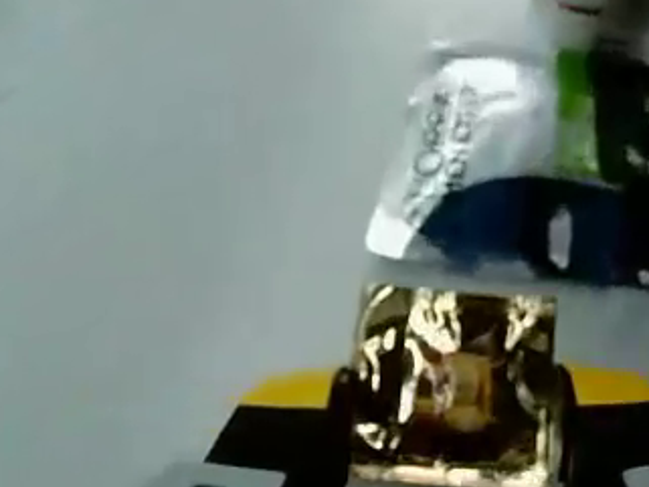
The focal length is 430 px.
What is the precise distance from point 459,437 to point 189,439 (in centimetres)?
9.1

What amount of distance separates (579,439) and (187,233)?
15.5 cm

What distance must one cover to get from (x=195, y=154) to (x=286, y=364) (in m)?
0.107

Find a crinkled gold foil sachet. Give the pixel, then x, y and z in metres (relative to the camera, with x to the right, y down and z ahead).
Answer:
(455, 384), at (0.038, 0.044, 0.121)

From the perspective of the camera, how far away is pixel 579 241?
12.8 centimetres

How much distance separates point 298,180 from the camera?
171 mm

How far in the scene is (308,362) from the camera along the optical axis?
0.453ft

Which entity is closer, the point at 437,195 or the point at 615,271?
the point at 615,271

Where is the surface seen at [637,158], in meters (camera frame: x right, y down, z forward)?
(0.122, -0.031, 0.134)

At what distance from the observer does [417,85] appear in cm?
17.8

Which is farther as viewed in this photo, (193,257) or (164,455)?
(193,257)

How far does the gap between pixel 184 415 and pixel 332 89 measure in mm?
151

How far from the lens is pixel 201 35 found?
9.52 inches

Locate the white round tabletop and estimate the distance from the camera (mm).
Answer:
[154,134], 208 mm

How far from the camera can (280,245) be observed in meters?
0.160

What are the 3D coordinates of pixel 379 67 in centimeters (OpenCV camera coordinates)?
(2.4, -8.3, 19.0)

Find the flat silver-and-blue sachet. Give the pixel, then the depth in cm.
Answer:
[484,170], 14.9 cm

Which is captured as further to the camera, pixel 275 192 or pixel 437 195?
pixel 275 192

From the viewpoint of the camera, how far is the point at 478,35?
0.185 metres

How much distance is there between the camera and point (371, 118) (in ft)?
0.580
